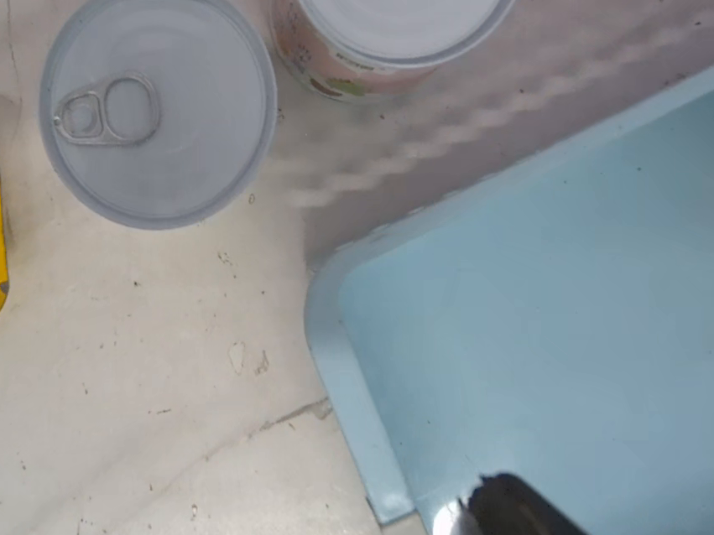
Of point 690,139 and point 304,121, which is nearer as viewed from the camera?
point 304,121

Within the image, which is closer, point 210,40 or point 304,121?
point 210,40

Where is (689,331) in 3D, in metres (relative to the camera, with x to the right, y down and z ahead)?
(0.125, 0.020, 0.274)

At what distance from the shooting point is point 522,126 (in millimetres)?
253

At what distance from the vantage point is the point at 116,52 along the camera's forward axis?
0.157 m

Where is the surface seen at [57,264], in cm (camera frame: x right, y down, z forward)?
(-12.4, 0.0, 21.3)

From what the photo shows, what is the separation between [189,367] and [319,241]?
0.072m

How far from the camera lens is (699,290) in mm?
274

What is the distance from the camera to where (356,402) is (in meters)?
0.157

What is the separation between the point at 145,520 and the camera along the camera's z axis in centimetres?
23.1

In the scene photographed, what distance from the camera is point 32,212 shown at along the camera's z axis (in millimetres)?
209

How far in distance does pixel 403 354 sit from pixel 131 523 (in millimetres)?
128

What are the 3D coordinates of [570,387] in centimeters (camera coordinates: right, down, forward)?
(7.8, 4.2, 26.4)

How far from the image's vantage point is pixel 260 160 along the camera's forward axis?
0.560 ft

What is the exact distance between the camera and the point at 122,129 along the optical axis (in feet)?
0.527

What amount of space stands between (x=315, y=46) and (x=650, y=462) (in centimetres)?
20.5

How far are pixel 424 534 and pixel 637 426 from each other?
0.140 metres

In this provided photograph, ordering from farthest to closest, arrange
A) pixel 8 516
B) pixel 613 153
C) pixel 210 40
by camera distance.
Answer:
1. pixel 613 153
2. pixel 8 516
3. pixel 210 40

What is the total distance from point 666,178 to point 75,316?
247 millimetres

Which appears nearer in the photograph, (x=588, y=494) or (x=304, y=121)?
(x=304, y=121)

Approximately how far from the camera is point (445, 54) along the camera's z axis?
0.595 ft

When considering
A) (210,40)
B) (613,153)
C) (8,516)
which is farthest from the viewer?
(613,153)

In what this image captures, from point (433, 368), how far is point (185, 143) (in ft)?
0.446
